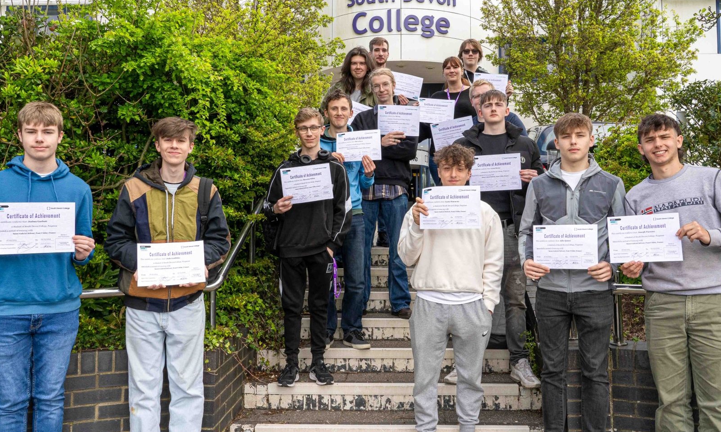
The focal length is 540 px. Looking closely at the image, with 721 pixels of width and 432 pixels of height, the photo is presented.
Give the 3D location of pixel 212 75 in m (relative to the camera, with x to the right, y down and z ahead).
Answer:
(-1.24, -1.18, 4.60)

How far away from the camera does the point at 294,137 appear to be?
5.49m

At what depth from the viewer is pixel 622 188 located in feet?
11.2

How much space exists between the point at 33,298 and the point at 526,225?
3064mm

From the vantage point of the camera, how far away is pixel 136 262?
3.35 m

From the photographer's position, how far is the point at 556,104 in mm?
14192

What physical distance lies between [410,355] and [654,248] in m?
2.27

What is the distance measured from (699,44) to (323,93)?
1580cm

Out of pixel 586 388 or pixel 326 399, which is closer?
pixel 586 388

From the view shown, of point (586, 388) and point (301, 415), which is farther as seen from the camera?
point (301, 415)

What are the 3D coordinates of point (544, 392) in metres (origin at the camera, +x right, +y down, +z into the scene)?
(1.20, 1.15, 3.43)

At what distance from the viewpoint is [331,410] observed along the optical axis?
168 inches

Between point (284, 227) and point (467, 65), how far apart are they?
3.06m

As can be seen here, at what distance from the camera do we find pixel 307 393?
4.27 m

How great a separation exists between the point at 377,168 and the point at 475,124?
1093 millimetres

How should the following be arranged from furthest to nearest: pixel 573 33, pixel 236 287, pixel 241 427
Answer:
1. pixel 573 33
2. pixel 236 287
3. pixel 241 427

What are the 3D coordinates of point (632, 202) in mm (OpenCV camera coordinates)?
(1744, -87, 3358)

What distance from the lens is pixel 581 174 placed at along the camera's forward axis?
3.43 meters

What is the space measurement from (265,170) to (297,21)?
8.61 meters

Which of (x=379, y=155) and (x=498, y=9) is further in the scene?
(x=498, y=9)

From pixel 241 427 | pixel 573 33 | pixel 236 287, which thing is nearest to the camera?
pixel 241 427

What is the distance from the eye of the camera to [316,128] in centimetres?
432

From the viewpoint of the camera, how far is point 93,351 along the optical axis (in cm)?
360
